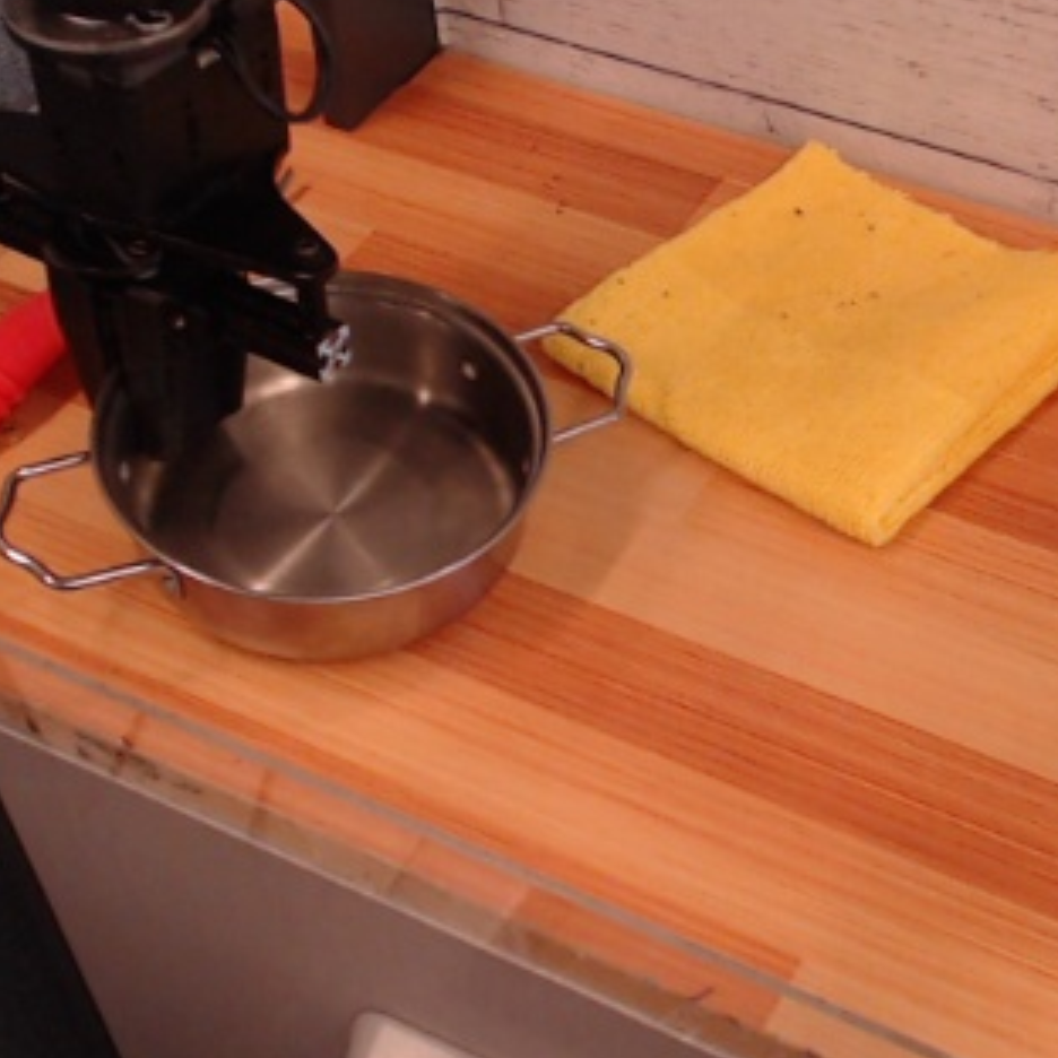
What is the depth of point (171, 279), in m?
0.440
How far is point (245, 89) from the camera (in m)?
0.439
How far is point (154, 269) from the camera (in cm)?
44.9
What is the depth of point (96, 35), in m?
0.399
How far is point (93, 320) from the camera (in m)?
0.455
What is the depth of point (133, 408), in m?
0.479
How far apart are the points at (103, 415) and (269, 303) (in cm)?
5.9
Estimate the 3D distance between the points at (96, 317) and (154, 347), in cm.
2.0
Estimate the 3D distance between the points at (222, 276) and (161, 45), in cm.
6.0
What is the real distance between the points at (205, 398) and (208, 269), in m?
0.042
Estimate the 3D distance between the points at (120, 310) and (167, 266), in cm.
2.7
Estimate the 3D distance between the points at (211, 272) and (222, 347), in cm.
2.0
